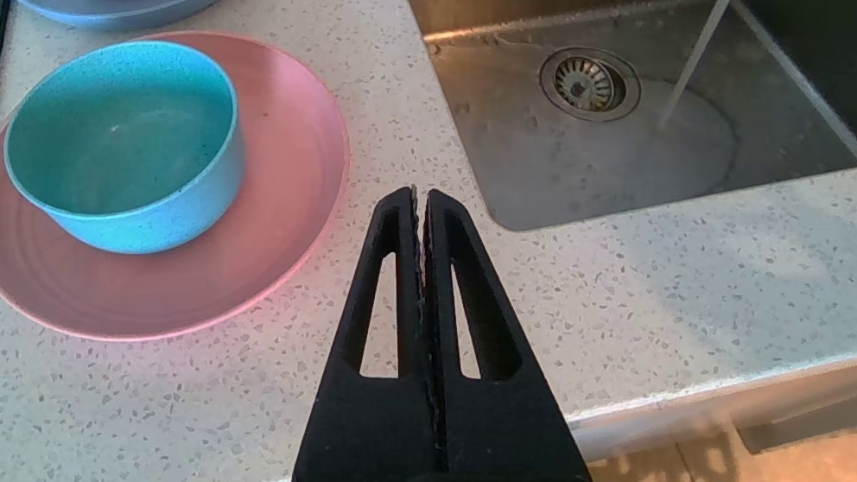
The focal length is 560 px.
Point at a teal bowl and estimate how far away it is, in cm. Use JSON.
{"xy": [125, 155], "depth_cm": 32.6}
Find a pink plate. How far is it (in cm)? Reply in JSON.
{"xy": [105, 296], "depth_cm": 29.3}
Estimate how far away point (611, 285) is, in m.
0.296
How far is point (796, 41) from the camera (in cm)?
66.7
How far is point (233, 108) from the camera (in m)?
0.290
